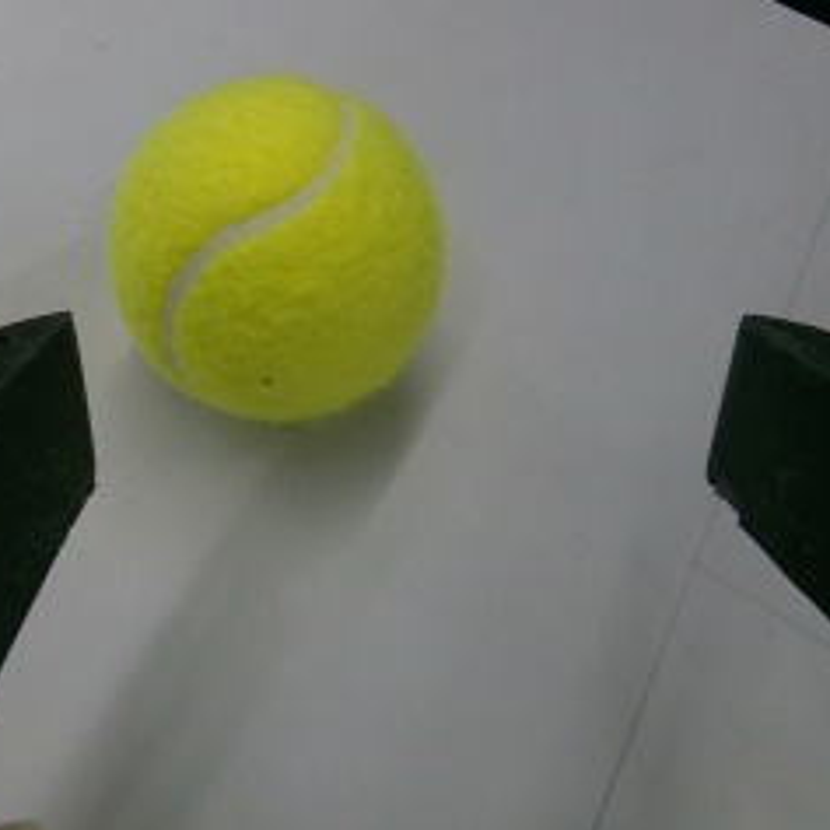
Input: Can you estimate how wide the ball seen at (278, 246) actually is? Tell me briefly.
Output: About 6.1 cm across.
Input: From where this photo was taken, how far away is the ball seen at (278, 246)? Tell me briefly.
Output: About 12.4 cm.
